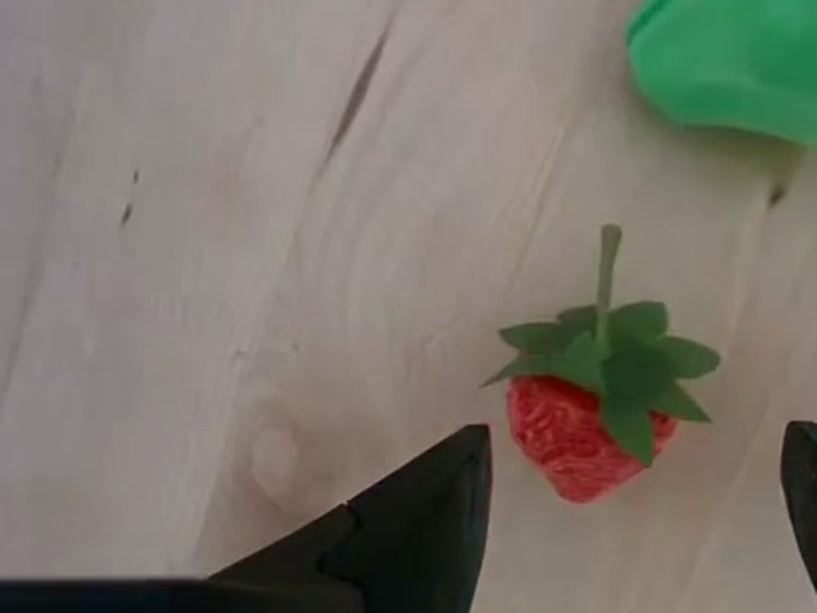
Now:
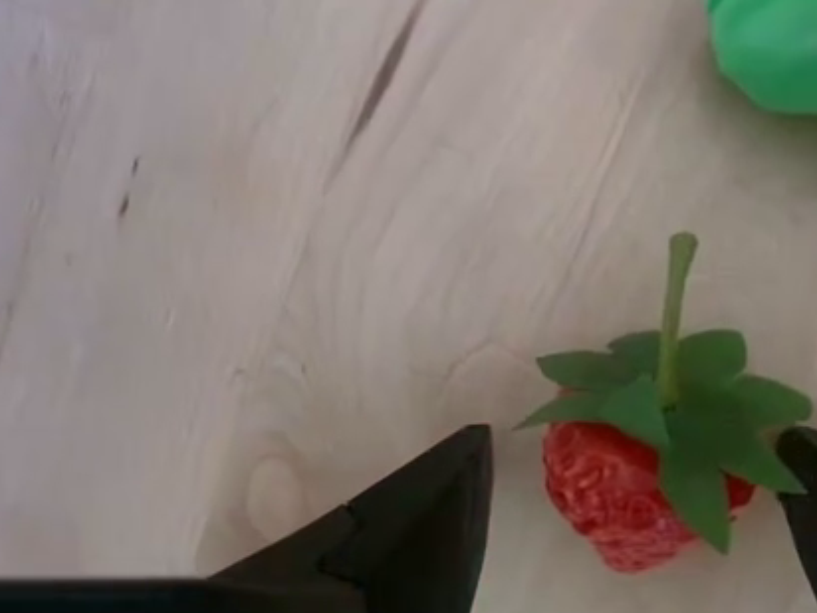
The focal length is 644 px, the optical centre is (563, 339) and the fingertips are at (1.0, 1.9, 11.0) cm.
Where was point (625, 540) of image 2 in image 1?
[575, 467]
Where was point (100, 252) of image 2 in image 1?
[106, 255]
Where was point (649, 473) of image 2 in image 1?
[592, 413]
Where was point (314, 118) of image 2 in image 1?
[297, 131]
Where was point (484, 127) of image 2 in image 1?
[445, 139]
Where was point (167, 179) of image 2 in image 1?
[164, 188]
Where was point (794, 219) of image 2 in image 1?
[701, 211]
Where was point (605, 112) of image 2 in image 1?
[547, 126]
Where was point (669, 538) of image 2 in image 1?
[610, 463]
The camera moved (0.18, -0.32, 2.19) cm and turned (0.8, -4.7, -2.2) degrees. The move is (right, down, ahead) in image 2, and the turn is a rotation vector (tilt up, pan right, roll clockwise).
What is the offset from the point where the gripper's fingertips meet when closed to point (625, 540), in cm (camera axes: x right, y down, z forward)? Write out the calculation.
In image 1: (575, 467)
Lens distortion: small
With the camera's turn undone = (575, 467) rotated by (-0.8, 4.7, 2.2) degrees = (623, 478)
Disparity in y = 478 - 540 = -62 px
Pixels from centre = 478 - 339 = 139 px
Depth = (focal length * move down - pixels from centre * move ahead) / disparity = (644 * (-0.32) - 139 * 2.19) / (-62) = (-206.08 - 304.41) / (-62) = -510.49 / (-62) = 8.2 cm
Right of the camera = (x - centre x) * depth / focal length = (625 - 563) * 8.2 / 644 = 0.8 cm
Down from the camera = (y - centre y) * depth / focal length = (540 - 339) * 8.2 / 644 = 2.6 cm
Offset = (right, down, depth) - fingertips = (0.8, 2.6, 8.2) - (1.0, 1.9, 11.0) = (-0.2, 0.7, -2.8) cm
Between the fingers? maybe
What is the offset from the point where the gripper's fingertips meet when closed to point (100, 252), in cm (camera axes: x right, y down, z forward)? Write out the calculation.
In image 1: (106, 255)
Lens distortion: small
With the camera's turn undone = (106, 255) rotated by (-0.8, 4.7, 2.2) degrees = (185, 253)
Disparity in x = 185 - 100 = 85 px
Pixels from centre = 185 - 563 = -378 px
Depth = (focal length * move right - pixels from centre * move ahead) / disparity = (644 * 0.18 - (-378) * 2.19) / 85 = (115.92 - (-827.82)) / 85 = 943.74 / 85 = 11.1 cm
Right of the camera = (x - centre x) * depth / focal length = (100 - 563) * 11.1 / 644 = -8.0 cm
Down from the camera = (y - centre y) * depth / focal length = (252 - 339) * 11.1 / 644 = -1.5 cm
Offset = (right, down, depth) - fingertips = (-8.0, -1.5, 11.1) - (1.0, 1.9, 11.0) = (-9.0, -3.4, 0.1) cm
Between the fingers? no
